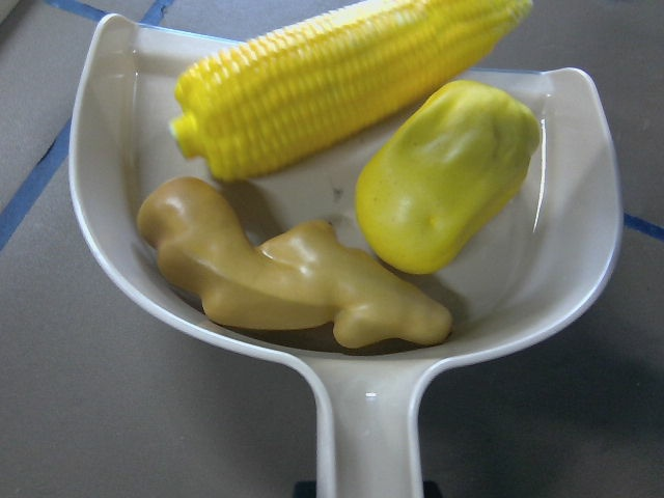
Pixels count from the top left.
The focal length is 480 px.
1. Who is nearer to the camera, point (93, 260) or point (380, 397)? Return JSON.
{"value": "point (380, 397)"}
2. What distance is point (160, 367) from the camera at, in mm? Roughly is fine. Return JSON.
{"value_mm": 208}
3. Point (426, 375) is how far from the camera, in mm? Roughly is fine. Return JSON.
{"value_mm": 153}
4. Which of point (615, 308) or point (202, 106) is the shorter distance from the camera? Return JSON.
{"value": "point (202, 106)"}
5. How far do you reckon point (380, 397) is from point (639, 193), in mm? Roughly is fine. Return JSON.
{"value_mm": 266}
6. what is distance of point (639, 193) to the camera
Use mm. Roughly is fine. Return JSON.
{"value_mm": 316}
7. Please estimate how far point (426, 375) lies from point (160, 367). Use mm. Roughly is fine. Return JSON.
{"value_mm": 118}
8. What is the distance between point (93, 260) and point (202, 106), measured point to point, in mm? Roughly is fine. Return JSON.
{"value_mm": 91}
